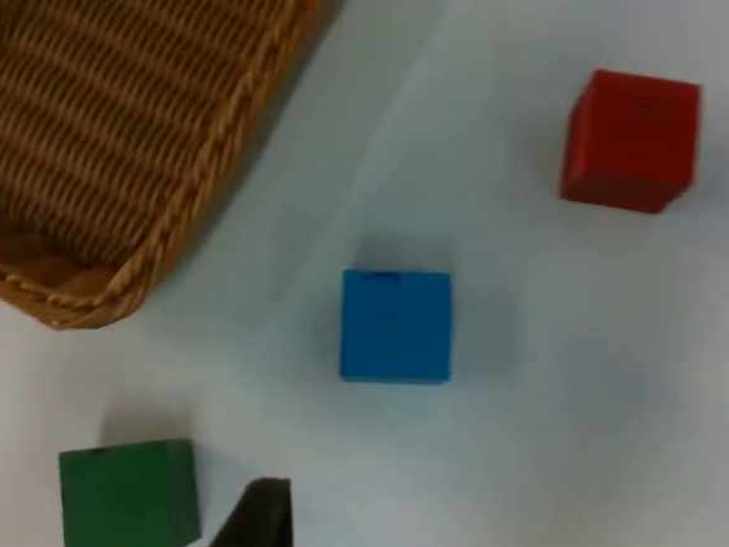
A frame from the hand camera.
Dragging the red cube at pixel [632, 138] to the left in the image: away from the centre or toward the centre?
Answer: toward the centre
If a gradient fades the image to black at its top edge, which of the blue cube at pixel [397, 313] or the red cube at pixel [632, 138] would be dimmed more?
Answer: the red cube
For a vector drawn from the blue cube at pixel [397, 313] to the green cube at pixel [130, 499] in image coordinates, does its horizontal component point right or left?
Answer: left
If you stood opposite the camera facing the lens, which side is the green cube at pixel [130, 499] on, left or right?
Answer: right
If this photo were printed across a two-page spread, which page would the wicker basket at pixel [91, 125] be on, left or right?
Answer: left
